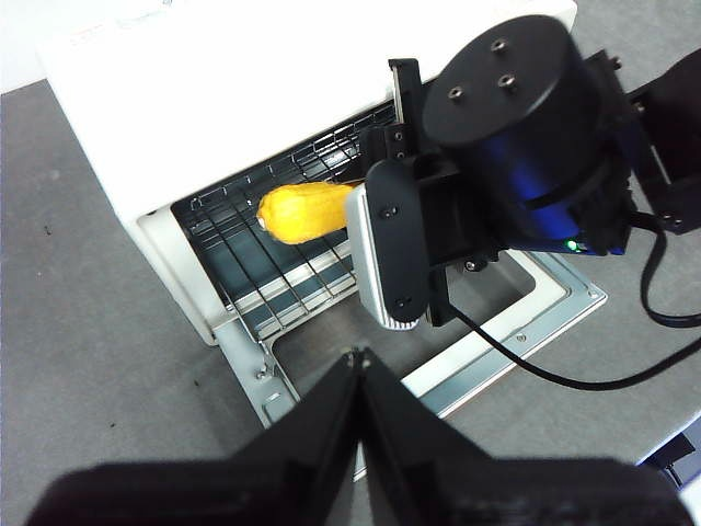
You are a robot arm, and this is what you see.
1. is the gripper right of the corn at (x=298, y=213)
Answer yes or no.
yes
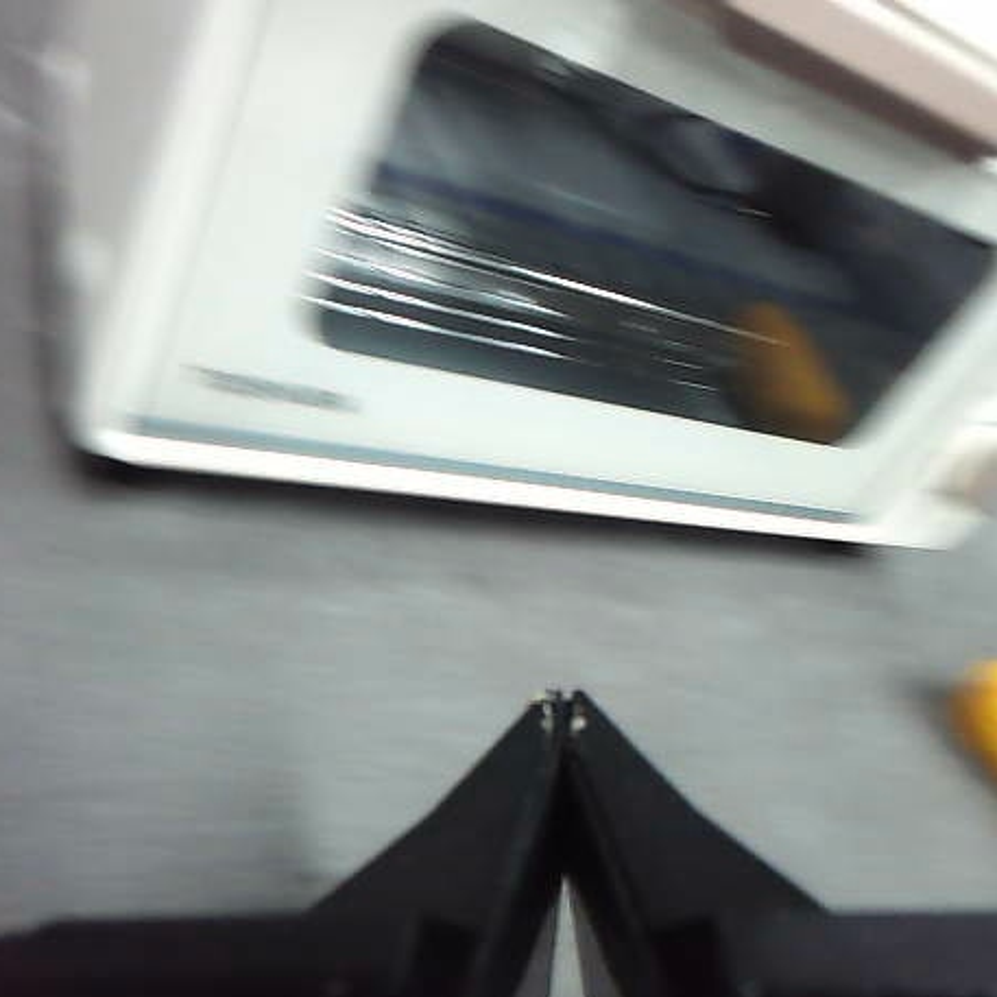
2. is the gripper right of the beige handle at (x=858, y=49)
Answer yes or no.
no
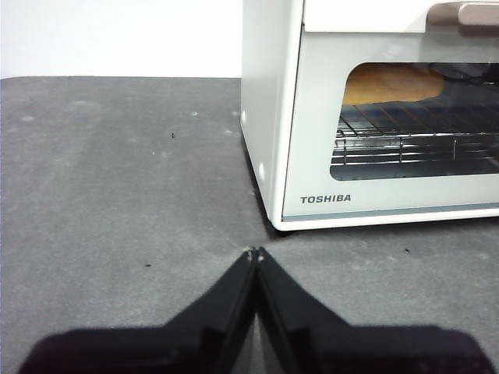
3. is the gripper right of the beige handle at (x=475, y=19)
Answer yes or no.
no
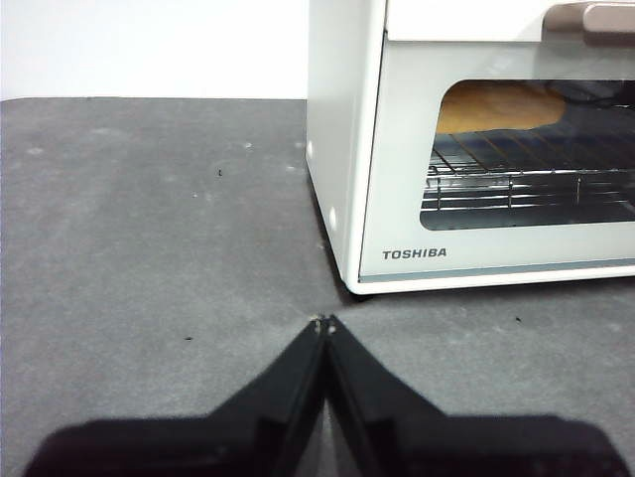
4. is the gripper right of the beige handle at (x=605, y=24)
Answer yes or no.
no
